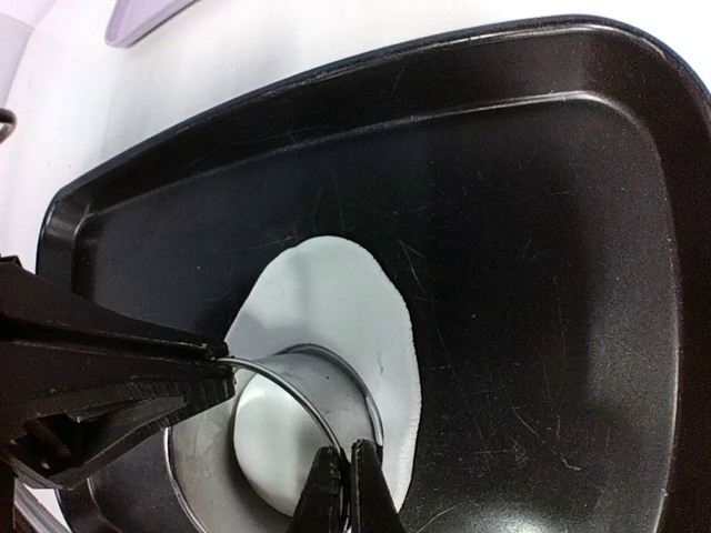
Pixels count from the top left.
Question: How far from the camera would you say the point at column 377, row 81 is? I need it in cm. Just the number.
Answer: 12.3

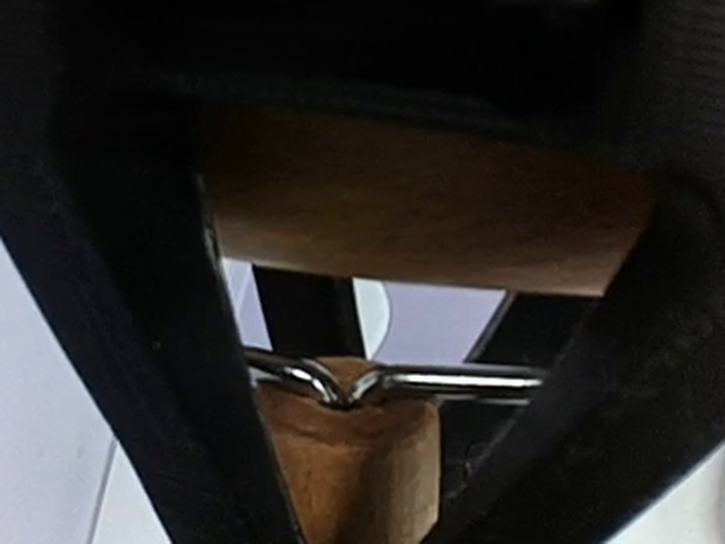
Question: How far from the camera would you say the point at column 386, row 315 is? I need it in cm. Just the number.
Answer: 39.4

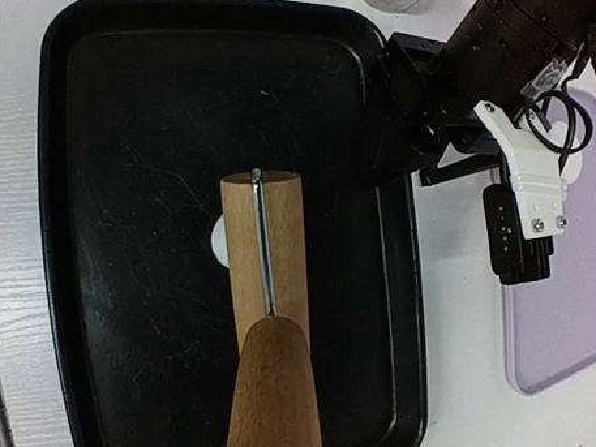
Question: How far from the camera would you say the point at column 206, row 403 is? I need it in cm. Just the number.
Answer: 26.6

